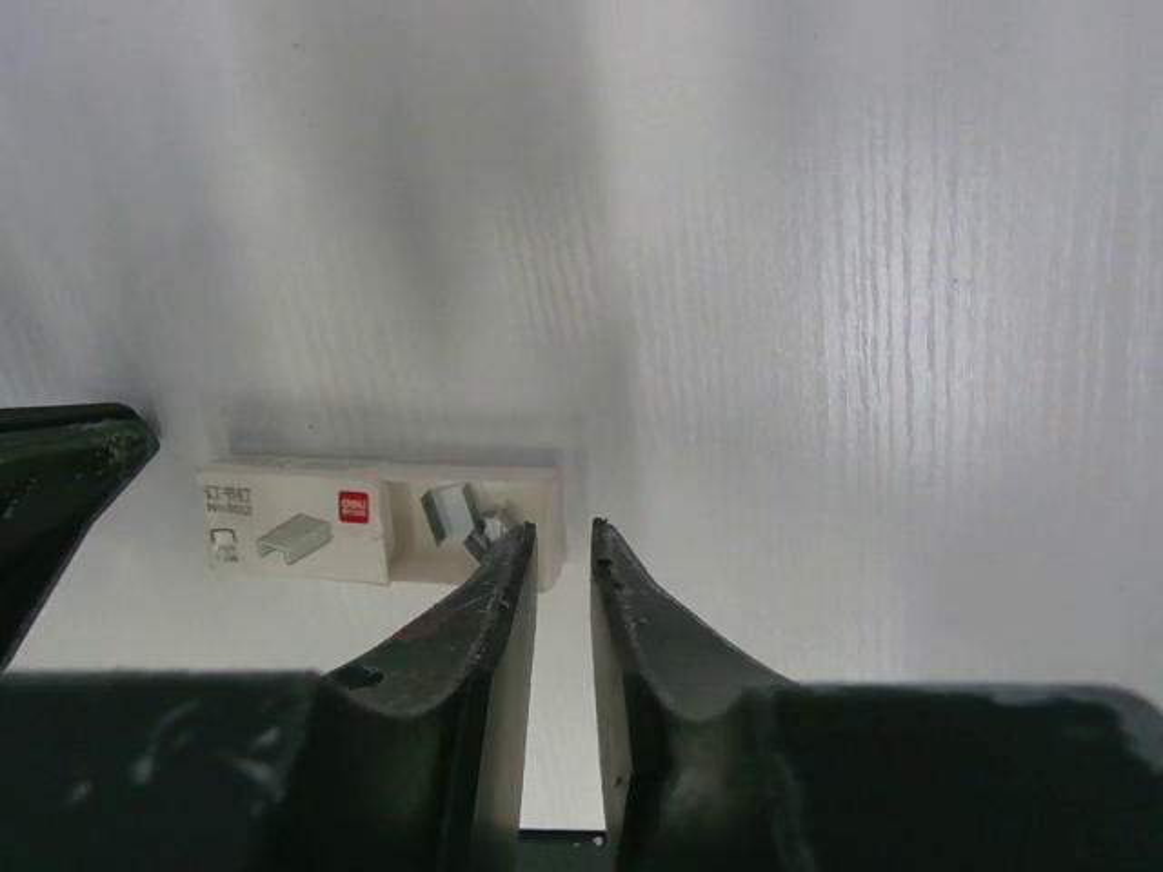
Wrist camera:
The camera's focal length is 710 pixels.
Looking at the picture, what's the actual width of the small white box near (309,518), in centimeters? Approximately 3.2 centimeters.
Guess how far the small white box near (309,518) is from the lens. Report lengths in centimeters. The camera is 18.9 centimeters from the small white box near (309,518).
